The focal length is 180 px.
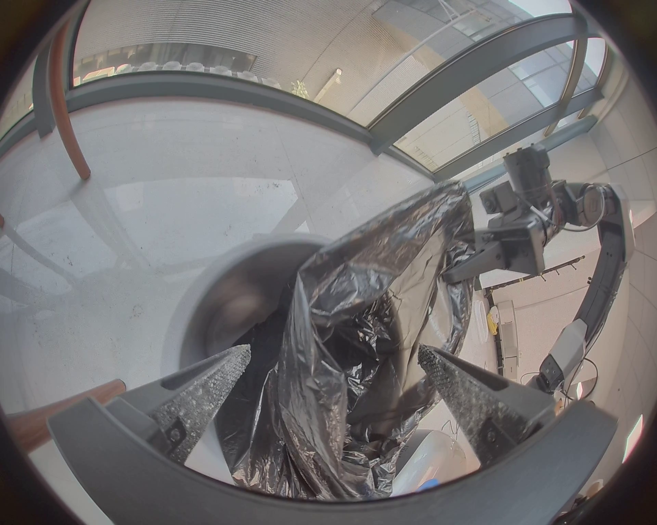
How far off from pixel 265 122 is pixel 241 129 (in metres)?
0.128

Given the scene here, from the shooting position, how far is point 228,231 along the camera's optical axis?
36.5cm

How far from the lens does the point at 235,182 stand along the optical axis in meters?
0.412

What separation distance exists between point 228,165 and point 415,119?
3.047 ft

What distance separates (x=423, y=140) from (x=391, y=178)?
65.5 cm

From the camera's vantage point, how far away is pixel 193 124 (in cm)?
36.7

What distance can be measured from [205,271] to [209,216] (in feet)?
0.426

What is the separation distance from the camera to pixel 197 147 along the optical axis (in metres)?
0.362

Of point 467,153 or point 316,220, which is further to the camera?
point 467,153

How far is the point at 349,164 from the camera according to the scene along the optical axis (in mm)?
788

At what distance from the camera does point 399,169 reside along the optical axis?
1.210m

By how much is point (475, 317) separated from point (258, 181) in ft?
6.859

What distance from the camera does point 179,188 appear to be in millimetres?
313

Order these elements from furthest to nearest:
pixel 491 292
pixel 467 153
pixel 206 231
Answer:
1. pixel 491 292
2. pixel 467 153
3. pixel 206 231

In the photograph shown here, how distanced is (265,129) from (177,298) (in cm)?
63.6

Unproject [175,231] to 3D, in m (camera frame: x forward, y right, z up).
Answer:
(0.289, -0.311, 0.065)

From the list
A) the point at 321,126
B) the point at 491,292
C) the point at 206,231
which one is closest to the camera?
the point at 206,231

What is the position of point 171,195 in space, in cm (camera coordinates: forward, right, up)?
(29.8, -34.7, 15.1)

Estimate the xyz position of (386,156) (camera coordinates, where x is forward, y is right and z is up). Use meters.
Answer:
(1.140, 0.425, 0.782)

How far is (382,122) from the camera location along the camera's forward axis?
0.835 metres

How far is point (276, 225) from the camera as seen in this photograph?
45.3 cm

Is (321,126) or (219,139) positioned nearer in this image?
(219,139)

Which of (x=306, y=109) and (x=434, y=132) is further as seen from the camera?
(x=434, y=132)
